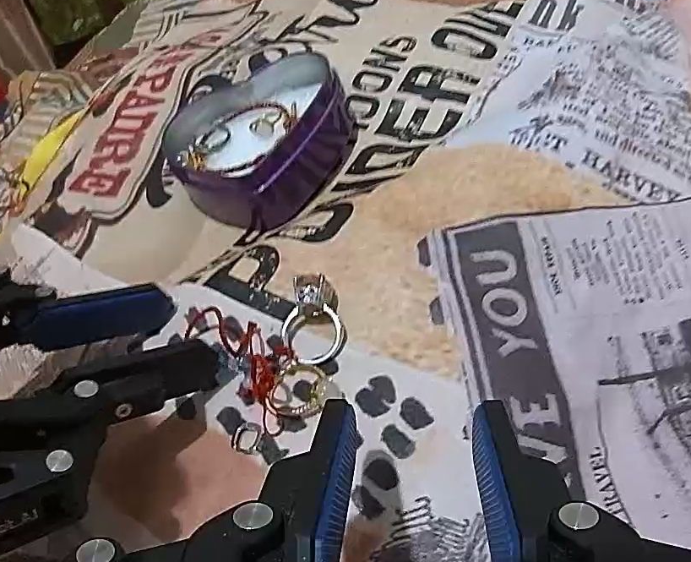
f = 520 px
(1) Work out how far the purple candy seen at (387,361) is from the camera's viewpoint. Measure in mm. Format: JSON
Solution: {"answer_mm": null}
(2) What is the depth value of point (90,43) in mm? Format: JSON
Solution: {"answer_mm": 1050}
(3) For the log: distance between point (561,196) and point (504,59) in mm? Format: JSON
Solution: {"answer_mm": 144}
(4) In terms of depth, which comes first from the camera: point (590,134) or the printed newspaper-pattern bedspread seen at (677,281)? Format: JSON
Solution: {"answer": "printed newspaper-pattern bedspread seen at (677,281)"}
